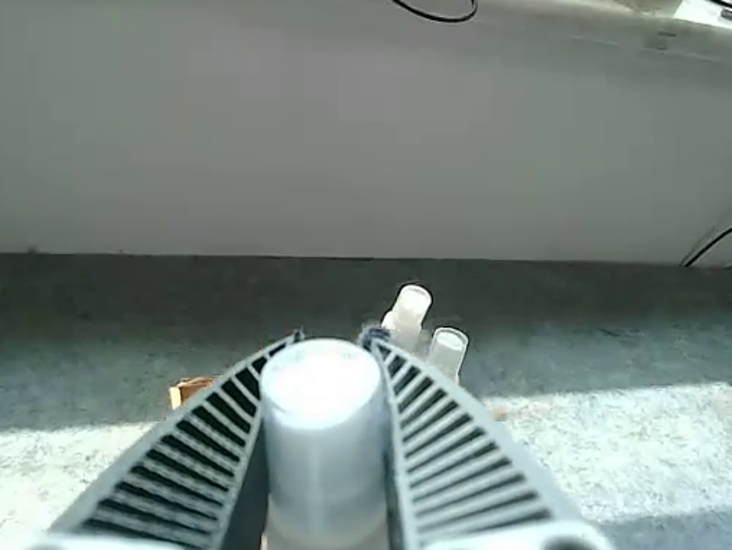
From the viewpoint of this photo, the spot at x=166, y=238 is 526 mm away.
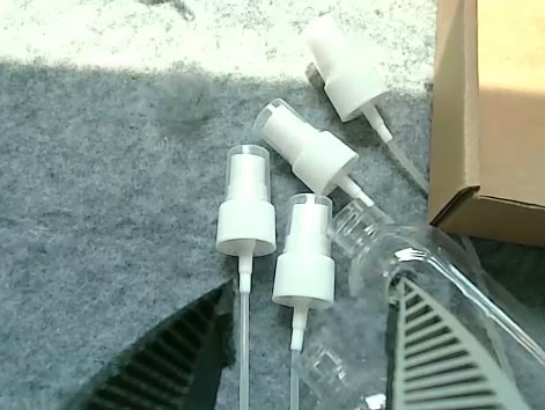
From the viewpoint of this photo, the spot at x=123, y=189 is 219 mm away.
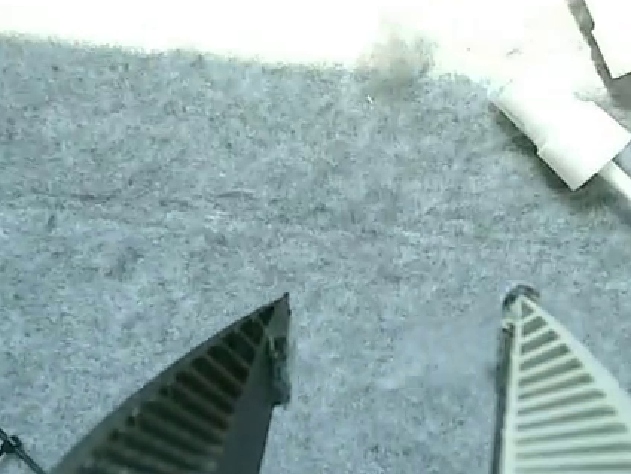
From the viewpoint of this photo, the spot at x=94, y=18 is 241 mm away.
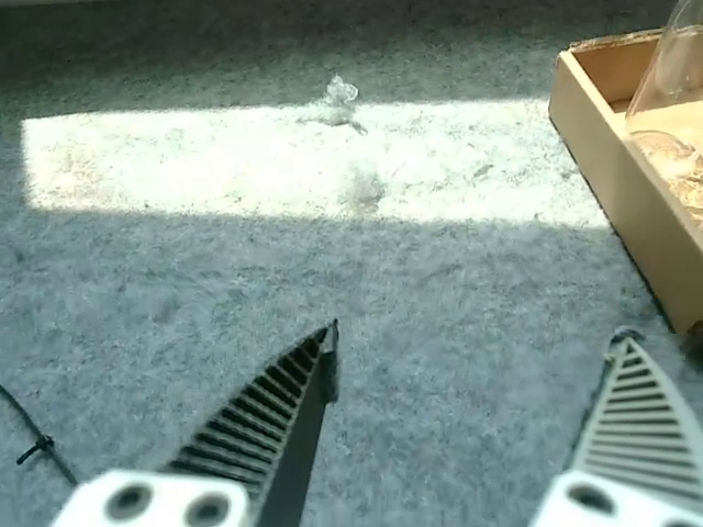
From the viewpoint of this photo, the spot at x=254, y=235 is 258 mm away.
